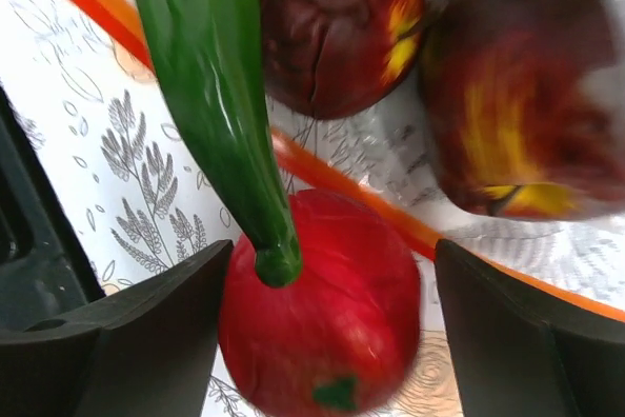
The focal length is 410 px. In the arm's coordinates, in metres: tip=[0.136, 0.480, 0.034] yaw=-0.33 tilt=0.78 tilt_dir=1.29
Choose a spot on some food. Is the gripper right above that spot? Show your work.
Food: at (319, 350)
Going straight down, the gripper lands at: (333, 249)
Gap right in the picture ≈ 0.000 m
Gap up in the picture ≈ -0.014 m
Picture right, in the arm's axes = (cos(yaw), sin(yaw)) = (cos(-0.33), sin(-0.33)) = (0.946, -0.324)
Picture up, in the arm's axes = (-sin(yaw), cos(yaw)) = (0.324, 0.946)
Move = gap right × picture right + gap up × picture up = 0.000 × (0.946, -0.324) + (-0.014) × (0.324, 0.946) = (-0.005, -0.013) m
Goal = tip + move = (0.136, 0.480) + (-0.005, -0.013) = (0.131, 0.467) m
Length of the move = √((-0.005)² + (-0.013)²) = 0.014 m
Lined up (within 0.02 m)? 0.014 < 0.02, so yes
